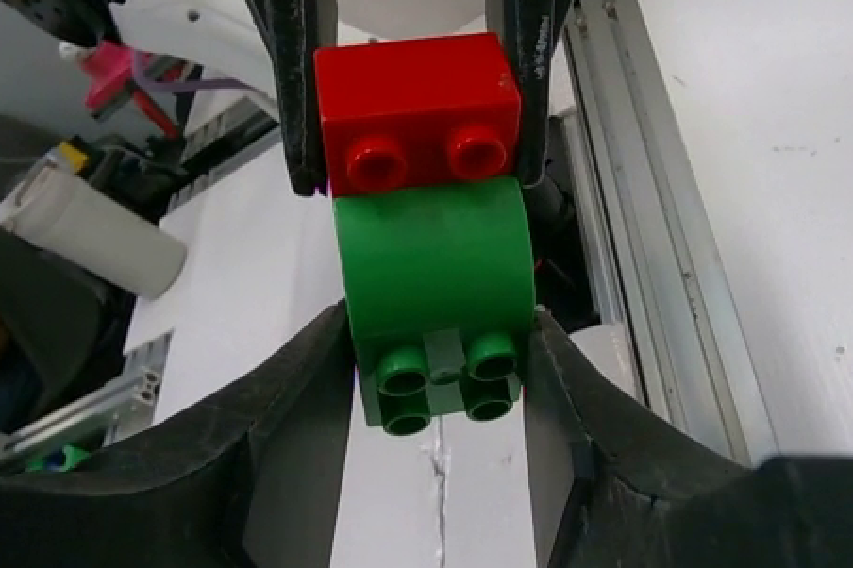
The green square four-stud plastic brick @ 436,259 appears at a camera distance of 122 mm.
The breadth of the green square four-stud plastic brick @ 436,259 is about 31 mm.
